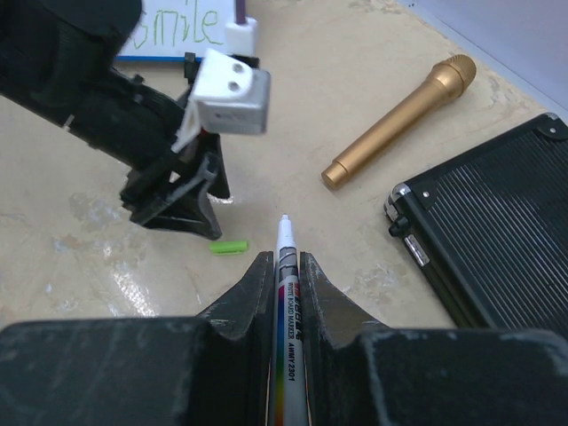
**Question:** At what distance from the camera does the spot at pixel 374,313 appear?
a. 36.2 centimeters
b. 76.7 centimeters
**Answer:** a

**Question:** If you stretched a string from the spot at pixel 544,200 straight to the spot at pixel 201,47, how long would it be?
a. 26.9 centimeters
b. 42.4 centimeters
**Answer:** b

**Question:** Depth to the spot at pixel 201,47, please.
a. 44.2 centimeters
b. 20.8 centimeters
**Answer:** a

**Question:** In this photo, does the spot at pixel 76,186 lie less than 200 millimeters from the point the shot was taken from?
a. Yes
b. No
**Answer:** b

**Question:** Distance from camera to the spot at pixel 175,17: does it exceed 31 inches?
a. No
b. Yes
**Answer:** a

